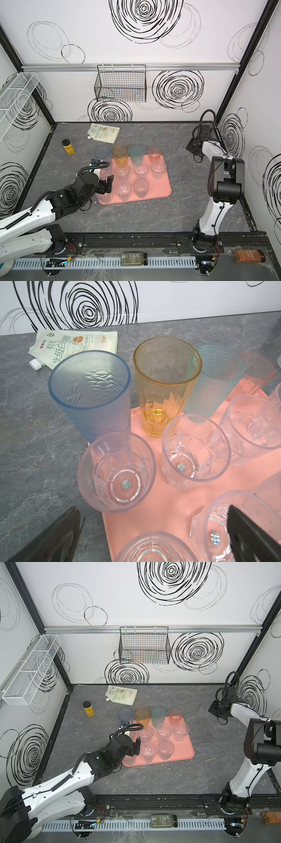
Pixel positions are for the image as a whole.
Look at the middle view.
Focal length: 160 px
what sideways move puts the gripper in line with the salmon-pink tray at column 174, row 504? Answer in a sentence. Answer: The lateral offset of the salmon-pink tray at column 174, row 504 from the gripper fingertips is 33mm right.
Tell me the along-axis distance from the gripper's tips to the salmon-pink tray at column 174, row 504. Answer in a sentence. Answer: The forward distance from the fingertips along the gripper's axis to the salmon-pink tray at column 174, row 504 is 101mm.
